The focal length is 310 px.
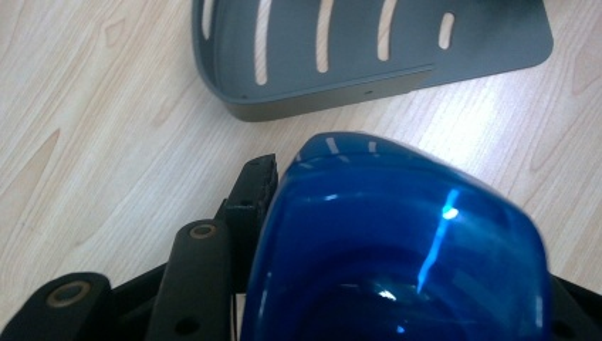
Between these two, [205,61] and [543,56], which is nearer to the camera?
[205,61]

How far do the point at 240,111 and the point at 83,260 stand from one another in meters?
0.139

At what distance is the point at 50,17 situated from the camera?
0.204 meters

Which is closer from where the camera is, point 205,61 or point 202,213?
point 205,61

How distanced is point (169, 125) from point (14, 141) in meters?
0.101

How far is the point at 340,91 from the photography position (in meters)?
0.169

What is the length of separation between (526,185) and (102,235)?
0.273 m

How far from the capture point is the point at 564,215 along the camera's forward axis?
0.196 meters

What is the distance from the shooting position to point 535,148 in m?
0.198

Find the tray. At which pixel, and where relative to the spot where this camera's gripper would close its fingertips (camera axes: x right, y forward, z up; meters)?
(355,43), offset (0.026, 0.089, 0.091)

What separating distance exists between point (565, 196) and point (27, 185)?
0.346m

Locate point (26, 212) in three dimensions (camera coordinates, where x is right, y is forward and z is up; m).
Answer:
(-0.176, 0.196, -0.027)

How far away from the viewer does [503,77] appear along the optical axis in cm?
20.1

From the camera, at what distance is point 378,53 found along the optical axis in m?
0.202

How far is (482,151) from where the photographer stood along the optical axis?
7.80 inches

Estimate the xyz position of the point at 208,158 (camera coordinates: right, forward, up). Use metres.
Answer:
(-0.060, 0.198, 0.008)

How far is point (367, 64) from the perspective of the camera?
0.661 ft

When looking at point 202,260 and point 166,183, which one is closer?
point 202,260
